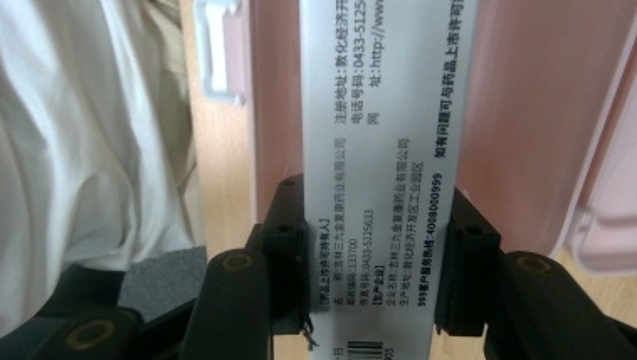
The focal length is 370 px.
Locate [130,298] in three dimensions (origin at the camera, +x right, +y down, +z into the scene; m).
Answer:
(-0.595, 0.375, 1.155)

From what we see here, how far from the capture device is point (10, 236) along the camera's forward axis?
261 mm

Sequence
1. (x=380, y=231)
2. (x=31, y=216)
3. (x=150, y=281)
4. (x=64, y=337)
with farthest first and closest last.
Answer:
(x=150, y=281) → (x=31, y=216) → (x=380, y=231) → (x=64, y=337)

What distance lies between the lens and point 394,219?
0.076m

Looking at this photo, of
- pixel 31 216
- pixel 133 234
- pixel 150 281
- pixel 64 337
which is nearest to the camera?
pixel 64 337

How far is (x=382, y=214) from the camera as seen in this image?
0.250ft

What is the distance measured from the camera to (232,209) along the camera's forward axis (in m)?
0.326

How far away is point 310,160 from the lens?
0.073 m

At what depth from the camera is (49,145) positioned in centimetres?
25.8

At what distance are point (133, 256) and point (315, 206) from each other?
37.8 centimetres

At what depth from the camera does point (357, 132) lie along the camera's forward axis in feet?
0.231

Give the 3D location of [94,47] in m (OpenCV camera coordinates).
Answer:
(-0.167, -0.098, 0.277)

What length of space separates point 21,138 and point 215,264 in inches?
10.40

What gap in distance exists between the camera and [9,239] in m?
0.261

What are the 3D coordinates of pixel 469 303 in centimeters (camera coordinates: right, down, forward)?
(3.3, 2.7, 7.8)

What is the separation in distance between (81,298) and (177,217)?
17.6cm

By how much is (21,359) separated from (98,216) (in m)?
0.236

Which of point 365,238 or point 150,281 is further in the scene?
point 150,281

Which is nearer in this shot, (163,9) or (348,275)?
(348,275)

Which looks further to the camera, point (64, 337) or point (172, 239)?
point (172, 239)

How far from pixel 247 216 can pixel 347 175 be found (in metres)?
0.265

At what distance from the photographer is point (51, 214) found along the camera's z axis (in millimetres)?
272
